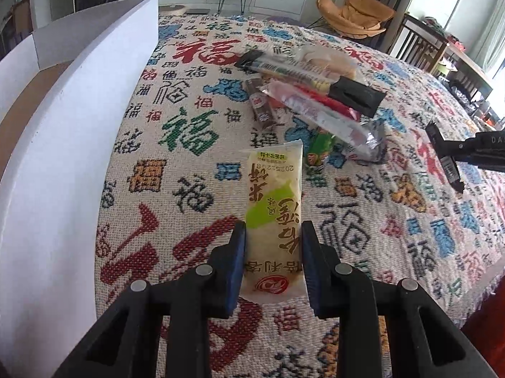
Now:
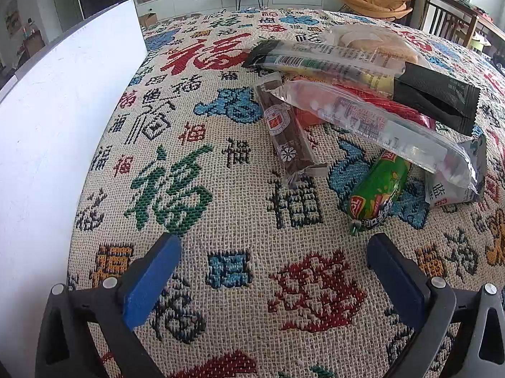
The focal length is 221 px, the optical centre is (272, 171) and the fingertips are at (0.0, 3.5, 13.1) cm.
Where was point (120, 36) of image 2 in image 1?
[147, 26]
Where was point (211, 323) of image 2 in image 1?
[217, 198]
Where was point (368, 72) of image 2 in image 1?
[316, 79]
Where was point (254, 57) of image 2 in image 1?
[243, 60]
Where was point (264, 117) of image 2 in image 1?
[249, 99]
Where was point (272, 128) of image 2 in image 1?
[255, 104]
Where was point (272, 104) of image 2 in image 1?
[255, 92]
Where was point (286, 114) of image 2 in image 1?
[264, 98]
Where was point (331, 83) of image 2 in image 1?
[292, 84]
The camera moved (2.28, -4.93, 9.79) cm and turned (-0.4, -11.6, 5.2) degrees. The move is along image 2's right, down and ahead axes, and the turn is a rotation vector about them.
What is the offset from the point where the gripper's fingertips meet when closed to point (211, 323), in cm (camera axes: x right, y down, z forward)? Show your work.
Same point in image 1: (217, 198)
Lens distortion: too large to triangulate
Depth ~ 8.5 cm
Right of the camera ~ -3.0 cm
Down from the camera ~ 7.3 cm
From the fingertips = (right, down, depth) - fingertips = (-3.0, 7.3, 8.5) - (0.0, 3.5, 13.1) = (-3.0, 3.8, -4.6) cm
Between the fingers? no
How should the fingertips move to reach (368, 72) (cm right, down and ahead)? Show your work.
Same point in image 1: (316, 79)
Lens distortion: too large to triangulate
Depth ~ 13.7 cm
Right of the camera ~ 6.9 cm
Down from the camera ~ -7.2 cm
From the fingertips = (right, down, depth) - fingertips = (6.9, -7.2, 13.7) - (0.0, 3.5, 13.1) = (6.9, -10.7, 0.6) cm
Between the fingers? no
